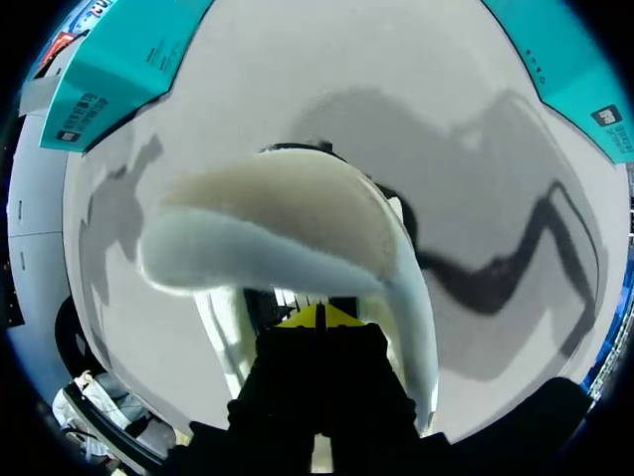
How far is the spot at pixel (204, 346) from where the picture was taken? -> 17.0 centimetres.
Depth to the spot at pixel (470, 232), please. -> 12.0 centimetres.
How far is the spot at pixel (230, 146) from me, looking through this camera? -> 14.3 centimetres.
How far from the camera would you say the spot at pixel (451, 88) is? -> 10.9 centimetres.
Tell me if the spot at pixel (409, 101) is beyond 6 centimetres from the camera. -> Yep.
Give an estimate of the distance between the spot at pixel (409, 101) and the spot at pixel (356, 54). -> 6.0 centimetres.
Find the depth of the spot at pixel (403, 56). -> 11.2 centimetres.
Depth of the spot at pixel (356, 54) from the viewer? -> 11.9 centimetres.
